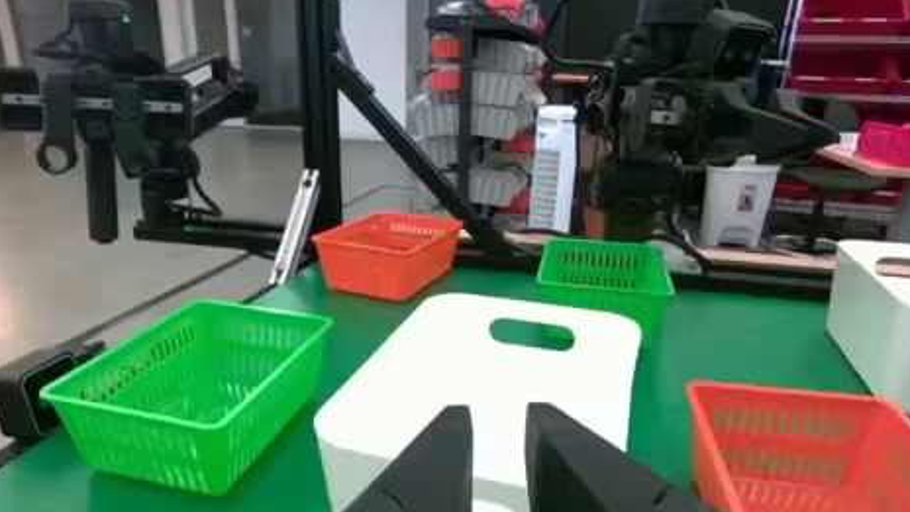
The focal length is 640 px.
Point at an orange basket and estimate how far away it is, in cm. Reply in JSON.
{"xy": [385, 254], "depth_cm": 60.9}
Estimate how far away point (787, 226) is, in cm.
363.0
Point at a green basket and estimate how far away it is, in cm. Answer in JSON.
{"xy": [167, 440], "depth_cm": 33.9}
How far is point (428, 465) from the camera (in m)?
0.08
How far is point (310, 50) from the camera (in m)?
0.70
